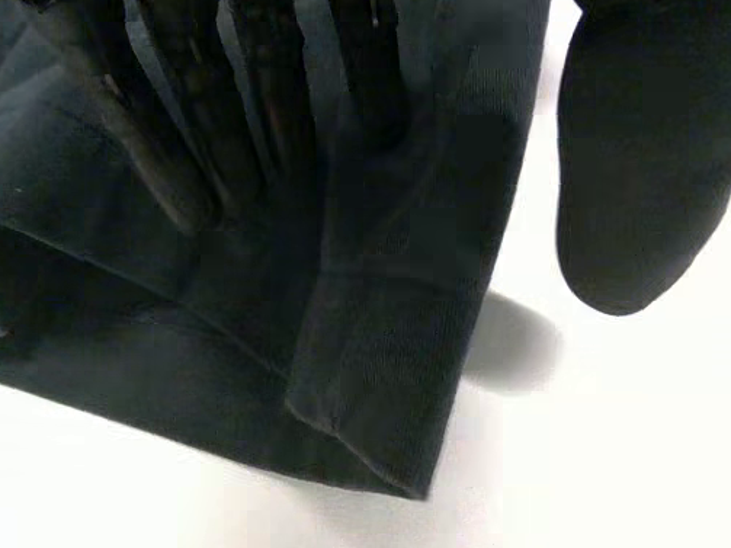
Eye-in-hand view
Report the depth value at the surface at x=496, y=454.
=> about 18.4 cm
Depth to the surface at x=522, y=468, please.
=> about 18.1 cm
Work out how far the surface at x=720, y=515 is from the camera's viewpoint.
=> about 17.0 cm
Please tell me the depth of the surface at x=303, y=547 as seen from the camera.
=> about 17.5 cm
